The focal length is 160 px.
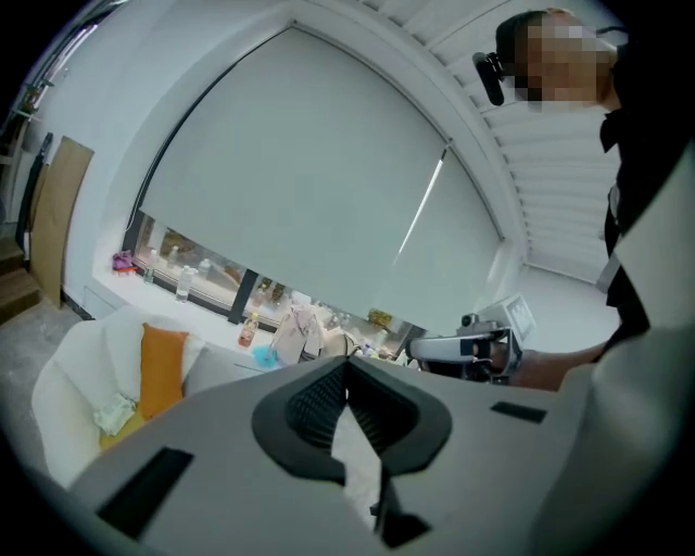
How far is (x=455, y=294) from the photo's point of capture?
65.13 inches

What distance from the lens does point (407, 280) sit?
1.326m

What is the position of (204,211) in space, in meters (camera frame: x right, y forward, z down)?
(-0.815, 0.726, -0.377)

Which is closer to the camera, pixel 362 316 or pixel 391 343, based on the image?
pixel 362 316

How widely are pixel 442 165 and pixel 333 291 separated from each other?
1491 mm

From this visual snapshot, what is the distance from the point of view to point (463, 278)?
1.649 meters

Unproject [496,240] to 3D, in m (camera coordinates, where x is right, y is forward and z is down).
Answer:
(2.140, 1.842, -0.522)

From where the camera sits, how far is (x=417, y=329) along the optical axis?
1.659m

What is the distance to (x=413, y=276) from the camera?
1.340 meters

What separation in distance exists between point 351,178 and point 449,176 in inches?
40.82

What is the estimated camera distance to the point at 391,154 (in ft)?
3.343

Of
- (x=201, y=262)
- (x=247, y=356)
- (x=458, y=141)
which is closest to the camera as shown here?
(x=247, y=356)

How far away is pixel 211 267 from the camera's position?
1031 mm

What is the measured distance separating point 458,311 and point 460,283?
36.2 centimetres

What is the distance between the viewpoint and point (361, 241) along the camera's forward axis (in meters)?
1.088

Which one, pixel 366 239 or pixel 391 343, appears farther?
pixel 391 343

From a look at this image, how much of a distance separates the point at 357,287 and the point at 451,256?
1.060 metres
